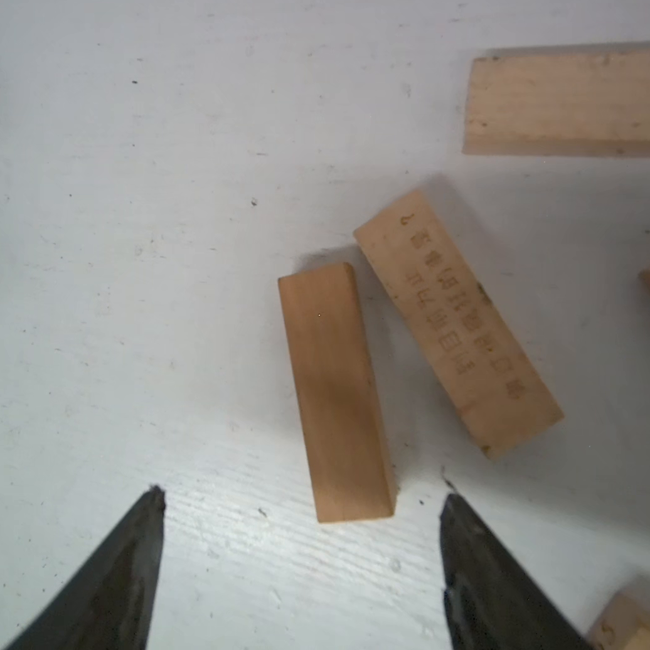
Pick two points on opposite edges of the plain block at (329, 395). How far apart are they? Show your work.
Actual size ~ 2.5 cm
Edges: (297, 401), (377, 387)
Size in pixels = sqrt((377 - 297)**2 + (401 - 387)**2) = 81 px
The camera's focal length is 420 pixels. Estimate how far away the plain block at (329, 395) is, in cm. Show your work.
Depth = focal length * actual size / size in pixels = 420 * 2.5 / 81 = 13.0 cm
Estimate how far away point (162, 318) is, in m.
0.17
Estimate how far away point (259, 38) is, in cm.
16.4
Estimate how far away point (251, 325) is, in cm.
15.7
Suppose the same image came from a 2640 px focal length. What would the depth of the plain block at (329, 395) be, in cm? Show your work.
Depth = focal length * actual size / size in pixels = 2640 * 2.5 / 81 = 81.5 cm
